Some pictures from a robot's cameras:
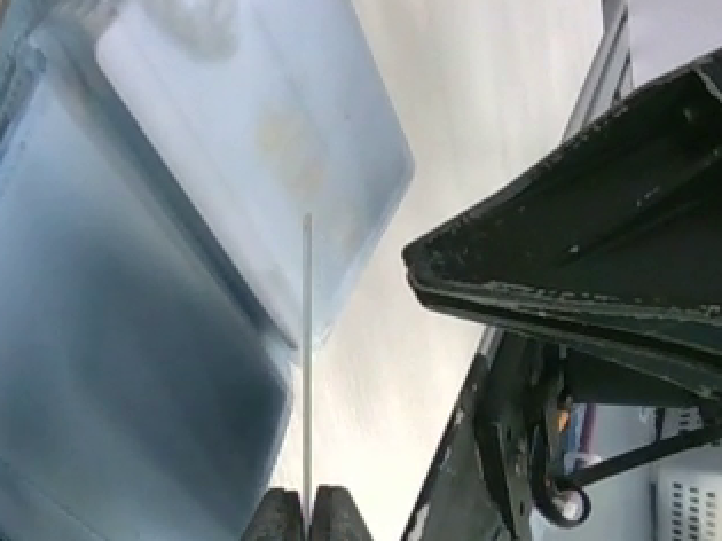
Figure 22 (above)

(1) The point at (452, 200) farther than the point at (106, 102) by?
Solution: about 19 centimeters
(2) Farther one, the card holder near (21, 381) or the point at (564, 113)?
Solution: the point at (564, 113)
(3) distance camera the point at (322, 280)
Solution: about 21 centimeters
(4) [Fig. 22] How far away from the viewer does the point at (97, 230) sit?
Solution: about 15 centimeters
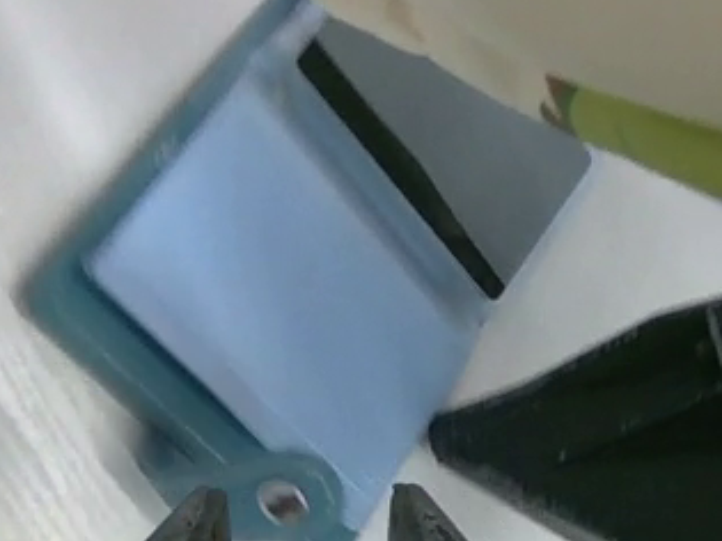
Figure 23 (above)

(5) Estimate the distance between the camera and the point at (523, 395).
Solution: about 25 centimeters
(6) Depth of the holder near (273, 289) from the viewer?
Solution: about 22 centimeters
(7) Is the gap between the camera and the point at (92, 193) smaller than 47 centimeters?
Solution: yes
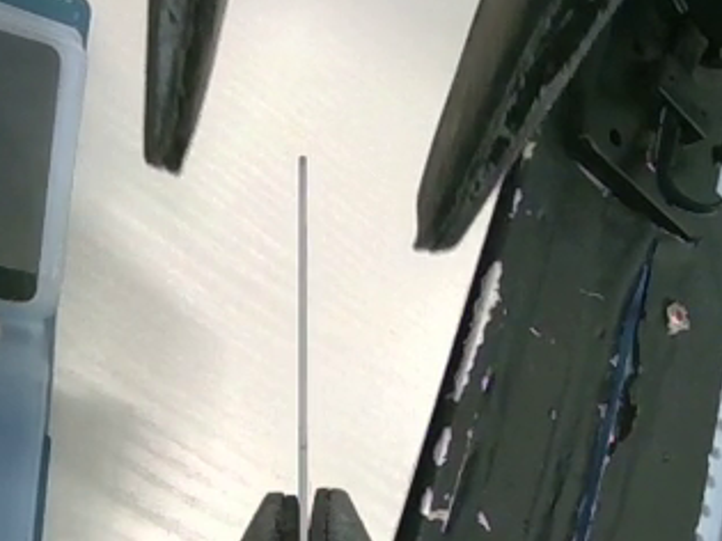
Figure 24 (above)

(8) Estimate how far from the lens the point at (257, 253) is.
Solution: about 25 centimeters
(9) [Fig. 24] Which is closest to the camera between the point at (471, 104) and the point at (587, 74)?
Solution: the point at (471, 104)
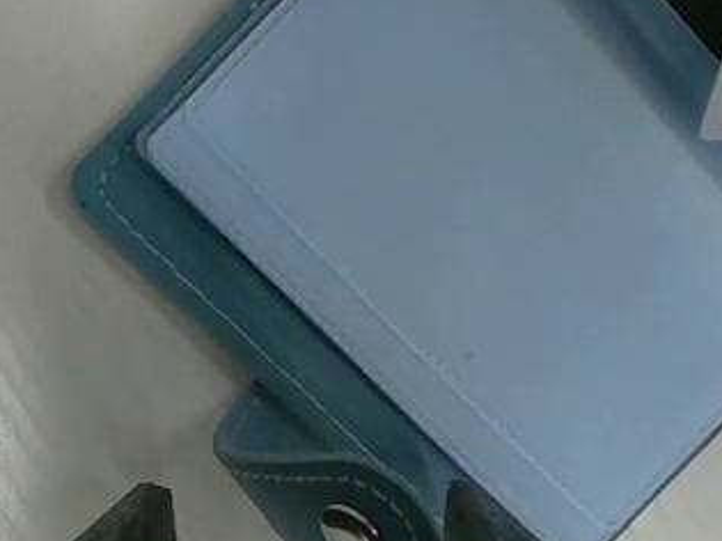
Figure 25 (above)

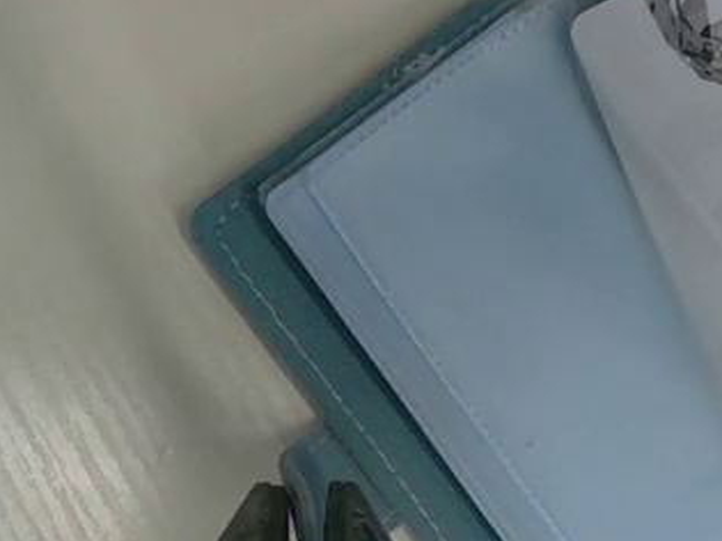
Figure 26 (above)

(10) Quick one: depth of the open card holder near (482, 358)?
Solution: about 16 centimeters
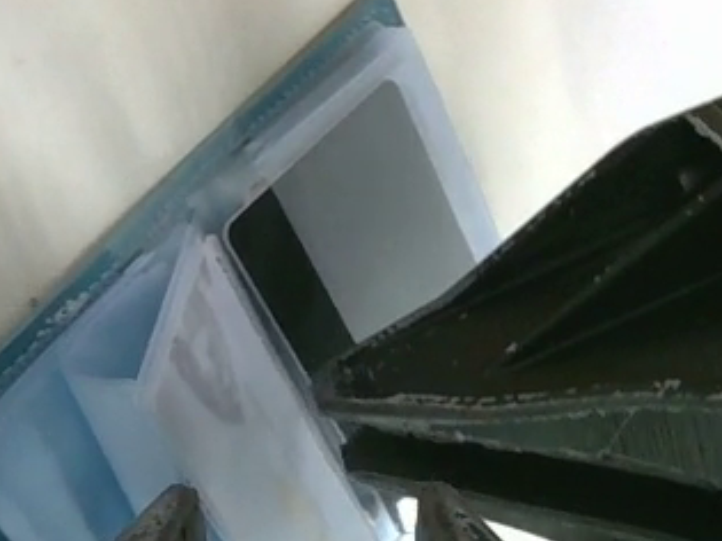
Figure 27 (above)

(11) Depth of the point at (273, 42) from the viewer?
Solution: about 21 centimeters
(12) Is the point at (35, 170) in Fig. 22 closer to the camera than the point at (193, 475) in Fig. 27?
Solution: yes
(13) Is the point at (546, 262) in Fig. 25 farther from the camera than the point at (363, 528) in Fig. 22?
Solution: yes
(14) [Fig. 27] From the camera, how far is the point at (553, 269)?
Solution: about 17 centimeters
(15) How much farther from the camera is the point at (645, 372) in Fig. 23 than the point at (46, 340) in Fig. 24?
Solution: 3 centimeters
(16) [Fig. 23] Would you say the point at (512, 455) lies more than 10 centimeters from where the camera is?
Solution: yes
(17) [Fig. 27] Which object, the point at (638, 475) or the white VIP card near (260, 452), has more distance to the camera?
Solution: the white VIP card near (260, 452)
